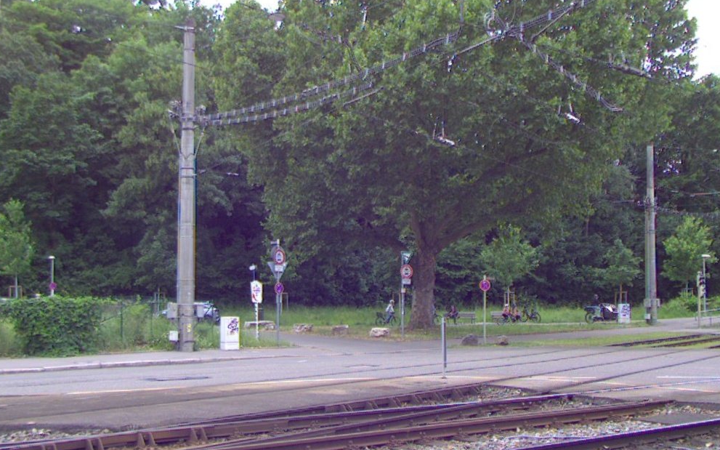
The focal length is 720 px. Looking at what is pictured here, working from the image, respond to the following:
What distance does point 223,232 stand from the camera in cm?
6121

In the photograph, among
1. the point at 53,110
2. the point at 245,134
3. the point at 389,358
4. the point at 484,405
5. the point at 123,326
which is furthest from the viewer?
the point at 53,110

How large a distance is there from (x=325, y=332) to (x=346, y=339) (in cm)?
409

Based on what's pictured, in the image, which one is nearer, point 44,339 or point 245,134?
point 44,339

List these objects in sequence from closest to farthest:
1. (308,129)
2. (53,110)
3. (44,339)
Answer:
(44,339) → (308,129) → (53,110)

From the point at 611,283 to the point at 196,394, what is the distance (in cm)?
5386

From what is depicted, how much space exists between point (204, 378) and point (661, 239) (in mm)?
49477

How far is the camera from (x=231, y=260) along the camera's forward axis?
2145 inches

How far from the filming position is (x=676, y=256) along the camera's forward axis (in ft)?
182

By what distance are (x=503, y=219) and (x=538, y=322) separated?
21.5ft

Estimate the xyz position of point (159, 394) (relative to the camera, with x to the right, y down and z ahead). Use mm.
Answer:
(-3206, 2593, 11090)

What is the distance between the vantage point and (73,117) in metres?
52.3

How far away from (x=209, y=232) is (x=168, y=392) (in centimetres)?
4951

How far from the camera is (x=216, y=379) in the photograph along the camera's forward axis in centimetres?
1309

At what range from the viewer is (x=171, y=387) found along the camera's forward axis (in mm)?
11980

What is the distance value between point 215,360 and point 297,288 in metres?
36.4

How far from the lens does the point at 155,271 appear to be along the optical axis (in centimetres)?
4702

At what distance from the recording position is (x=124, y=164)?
5243 centimetres

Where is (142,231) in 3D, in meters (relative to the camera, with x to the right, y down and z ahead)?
(-15.07, 0.42, 48.51)

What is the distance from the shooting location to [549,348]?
2305 cm

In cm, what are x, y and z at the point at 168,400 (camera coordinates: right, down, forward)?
(-286, 252, 1040)

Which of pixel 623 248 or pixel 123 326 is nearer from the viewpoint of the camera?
pixel 123 326

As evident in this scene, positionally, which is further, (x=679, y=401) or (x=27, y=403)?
(x=679, y=401)
